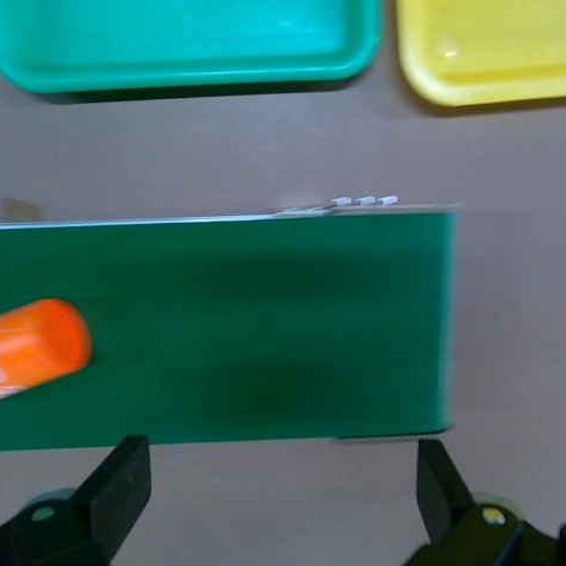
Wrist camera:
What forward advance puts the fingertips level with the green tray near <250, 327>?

0.129 m.

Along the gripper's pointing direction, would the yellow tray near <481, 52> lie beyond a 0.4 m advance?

No.

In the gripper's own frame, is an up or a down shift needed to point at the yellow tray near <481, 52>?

Up.

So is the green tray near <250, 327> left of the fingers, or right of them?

Left.

